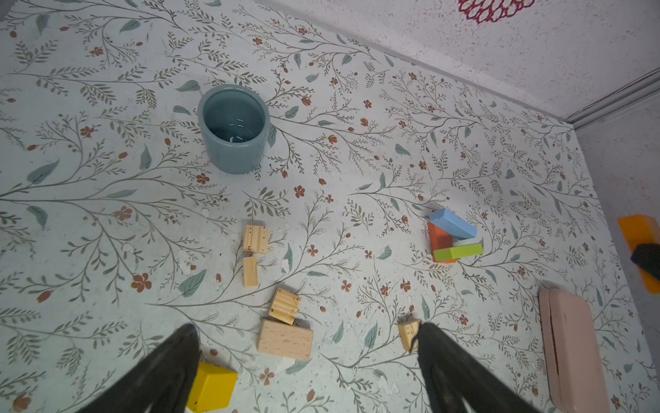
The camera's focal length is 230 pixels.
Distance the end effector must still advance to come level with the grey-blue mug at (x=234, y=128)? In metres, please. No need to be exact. Counting only the direction the gripper points, the grey-blue mug at (x=234, y=128) is ahead of the jaw tips by 0.26 metres.
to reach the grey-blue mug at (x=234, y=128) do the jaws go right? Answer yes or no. no
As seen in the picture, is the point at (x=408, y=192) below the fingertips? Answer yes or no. No.
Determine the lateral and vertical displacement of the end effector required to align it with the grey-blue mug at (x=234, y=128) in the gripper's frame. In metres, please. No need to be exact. The in-plane displacement from the gripper axis to the grey-blue mug at (x=234, y=128) amounts to 0.10 metres left and 0.03 metres up.
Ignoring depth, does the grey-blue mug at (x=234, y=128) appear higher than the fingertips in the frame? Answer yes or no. Yes.
